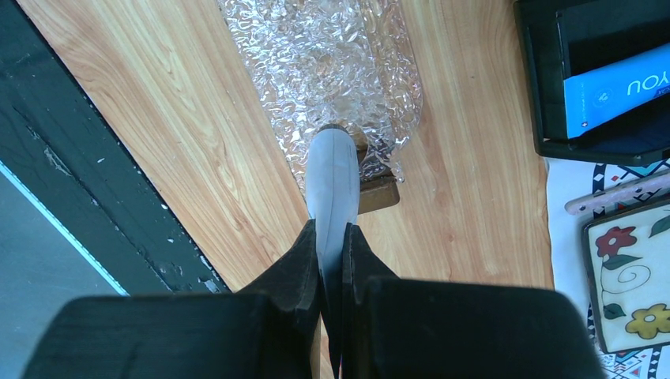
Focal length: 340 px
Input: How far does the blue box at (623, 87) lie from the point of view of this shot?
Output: about 228 mm
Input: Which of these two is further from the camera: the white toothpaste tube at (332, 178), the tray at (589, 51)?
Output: the tray
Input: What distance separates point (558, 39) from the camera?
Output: about 216 mm
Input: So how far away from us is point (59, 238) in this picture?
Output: about 370 mm
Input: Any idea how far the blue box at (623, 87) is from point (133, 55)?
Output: about 365 mm
